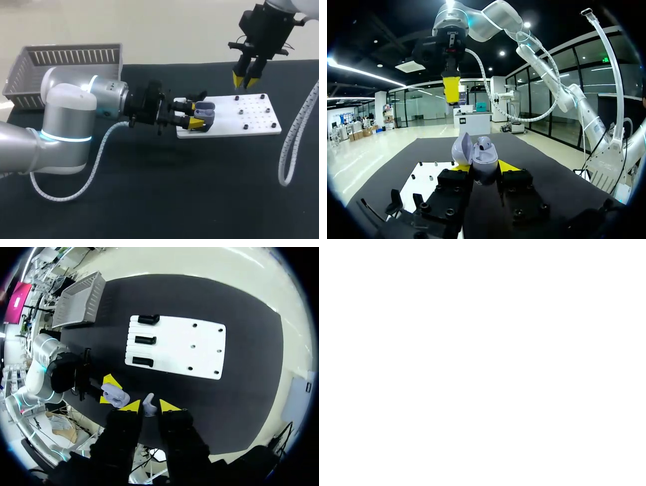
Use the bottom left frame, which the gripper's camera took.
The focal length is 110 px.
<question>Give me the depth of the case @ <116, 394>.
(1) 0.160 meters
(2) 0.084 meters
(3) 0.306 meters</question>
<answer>1</answer>
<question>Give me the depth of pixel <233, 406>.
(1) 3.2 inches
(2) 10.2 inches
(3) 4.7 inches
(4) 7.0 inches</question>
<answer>2</answer>
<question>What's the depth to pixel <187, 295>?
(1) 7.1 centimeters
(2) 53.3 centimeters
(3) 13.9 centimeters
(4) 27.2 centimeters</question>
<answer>4</answer>
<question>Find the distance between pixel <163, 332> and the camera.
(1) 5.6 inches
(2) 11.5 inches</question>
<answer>2</answer>
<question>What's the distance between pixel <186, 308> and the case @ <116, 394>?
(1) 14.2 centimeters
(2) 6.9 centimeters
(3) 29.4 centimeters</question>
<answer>3</answer>
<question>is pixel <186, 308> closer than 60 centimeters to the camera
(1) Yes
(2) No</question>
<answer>1</answer>
